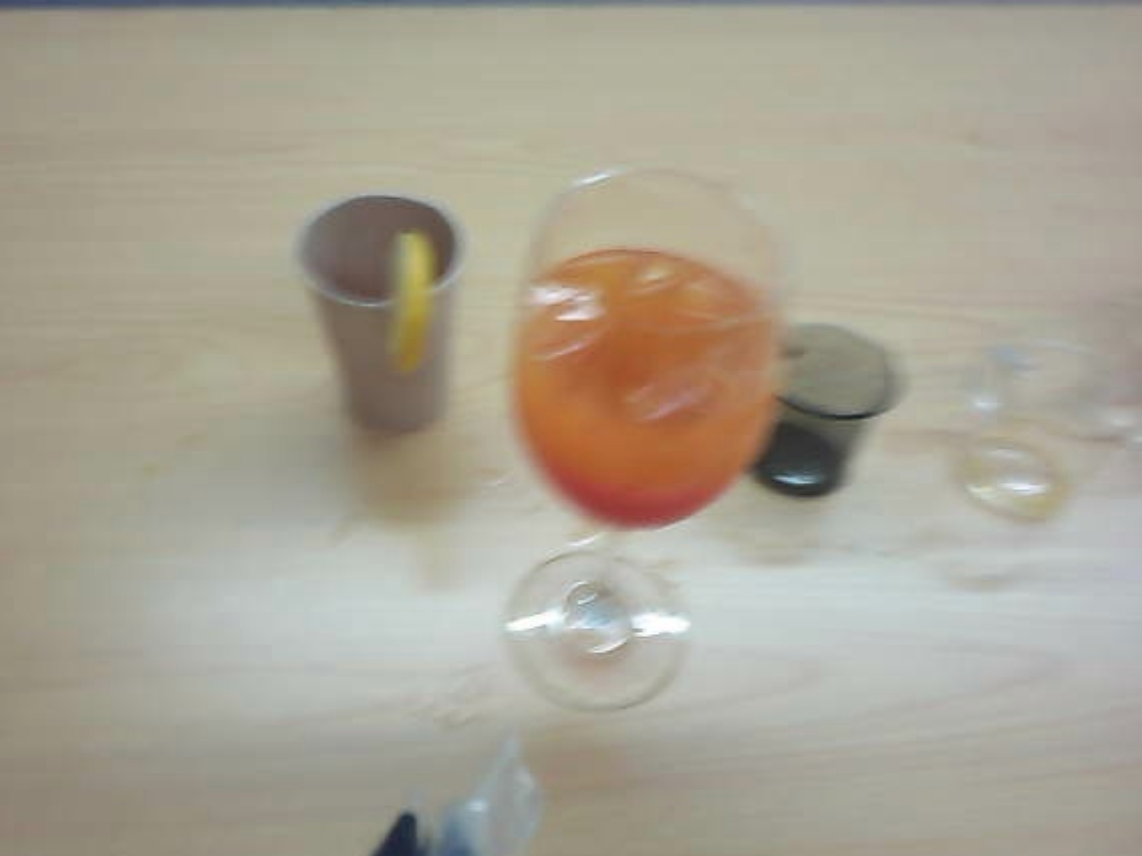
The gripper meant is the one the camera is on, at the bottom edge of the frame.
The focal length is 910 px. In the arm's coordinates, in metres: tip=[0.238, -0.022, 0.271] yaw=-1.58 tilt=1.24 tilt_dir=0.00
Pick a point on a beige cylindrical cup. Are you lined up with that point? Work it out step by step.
Beige cylindrical cup: at (347, 240)
Going straight down, the gripper lands: below the image
Gap right in the image: about -0.075 m
Gap up in the image: about 0.325 m
Image right, in the arm's axes = (cos(yaw), sin(yaw)) = (cos(-1.58), sin(-1.58)) = (-0.009, -1.000)
Image up, in the arm's axes = (-sin(yaw), cos(yaw)) = (1.000, -0.009)
Move = gap right * image right + gap up * image up = -0.075 * (-0.009, -1.000) + 0.325 * (1.000, -0.009) = (0.326, 0.072) m
New position = tip + move = (0.238, -0.022) + (0.326, 0.072) = (0.564, 0.050) m
Distance to move = sqrt(0.326^2 + 0.072^2) = 0.334 m
Lined up (within 0.02 m)? 0.334 >= 0.02, so no
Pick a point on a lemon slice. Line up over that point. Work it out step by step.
Lemon slice: at (413, 256)
Going straight down, the gripper lands: below the image
Gap right in the image: about -0.035 m
Gap up in the image: about 0.259 m
Image right, in the arm's axes = (cos(yaw), sin(yaw)) = (cos(-1.58), sin(-1.58)) = (-0.009, -1.000)
Image up, in the arm's axes = (-sin(yaw), cos(yaw)) = (1.000, -0.009)
Move = gap right * image right + gap up * image up = -0.035 * (-0.009, -1.000) + 0.259 * (1.000, -0.009) = (0.259, 0.033) m
New position = tip + move = (0.238, -0.022) + (0.259, 0.033) = (0.497, 0.011) m
Distance to move = sqrt(0.259^2 + 0.033^2) = 0.261 m
Lined up to begin with (within 0.02 m)? 0.261 >= 0.02, so no
